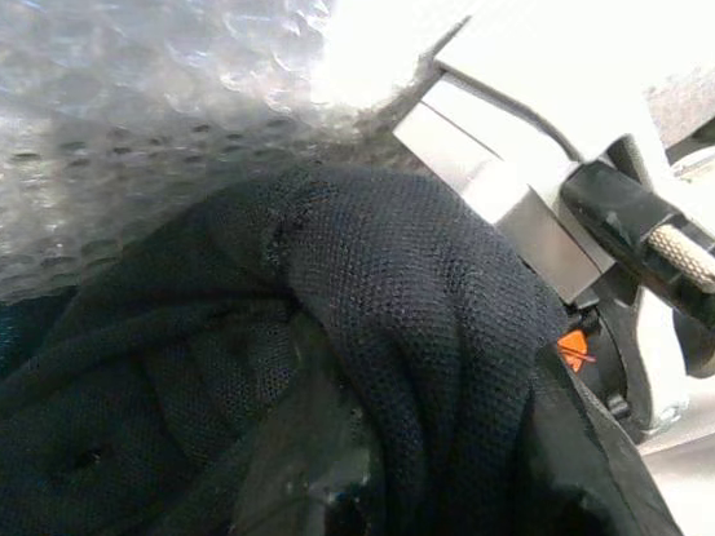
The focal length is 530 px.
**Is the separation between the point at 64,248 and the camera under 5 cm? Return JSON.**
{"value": false}

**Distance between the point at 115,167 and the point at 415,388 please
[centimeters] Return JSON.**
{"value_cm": 7.4}

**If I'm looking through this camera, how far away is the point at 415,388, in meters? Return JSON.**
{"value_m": 0.061}

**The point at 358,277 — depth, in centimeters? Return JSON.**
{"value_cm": 6.4}

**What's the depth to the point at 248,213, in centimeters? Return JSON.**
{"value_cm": 9.6}

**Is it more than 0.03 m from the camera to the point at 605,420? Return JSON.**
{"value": true}

